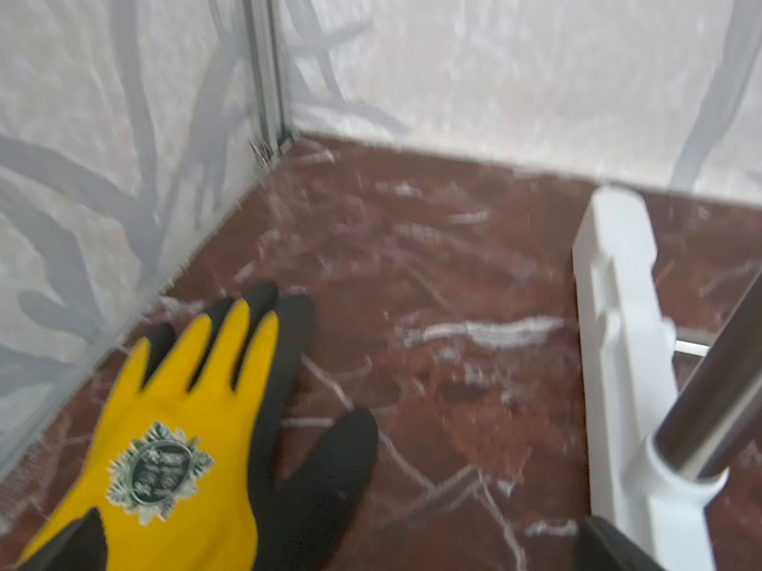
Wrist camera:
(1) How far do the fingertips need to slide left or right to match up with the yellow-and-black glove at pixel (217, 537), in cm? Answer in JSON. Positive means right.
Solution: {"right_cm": -4.6}
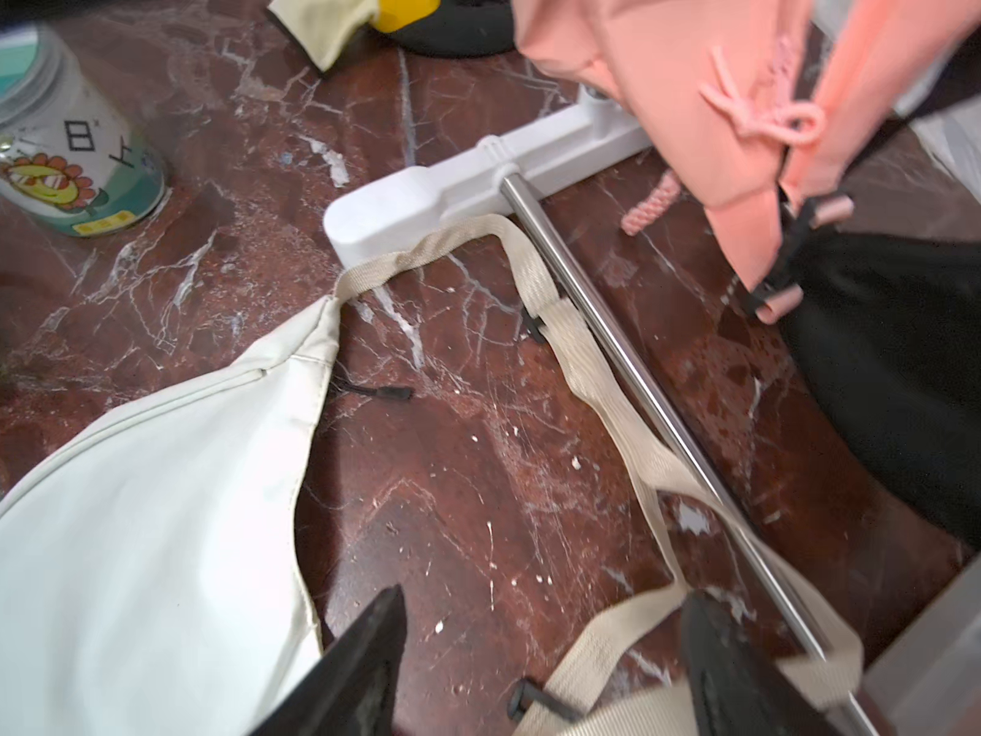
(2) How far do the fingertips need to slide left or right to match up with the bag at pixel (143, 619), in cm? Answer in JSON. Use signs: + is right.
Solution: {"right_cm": -19.4}
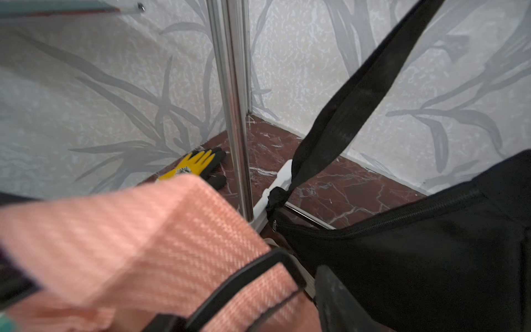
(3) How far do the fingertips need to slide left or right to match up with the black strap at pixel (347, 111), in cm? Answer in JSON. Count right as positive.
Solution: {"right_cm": 6.7}
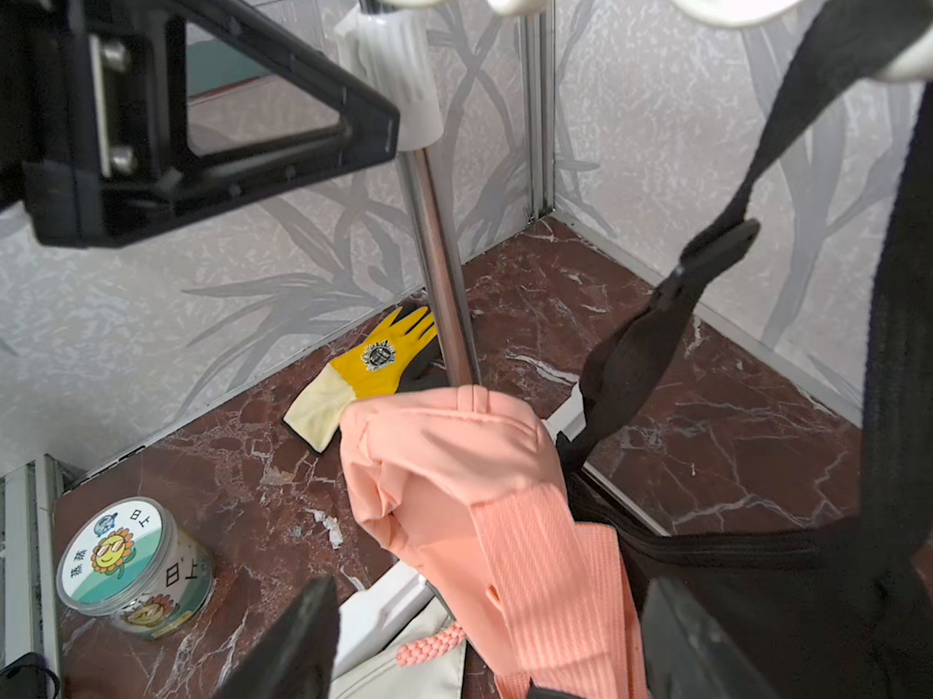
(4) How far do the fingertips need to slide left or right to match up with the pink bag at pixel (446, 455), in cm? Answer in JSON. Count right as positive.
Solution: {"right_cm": -1.9}
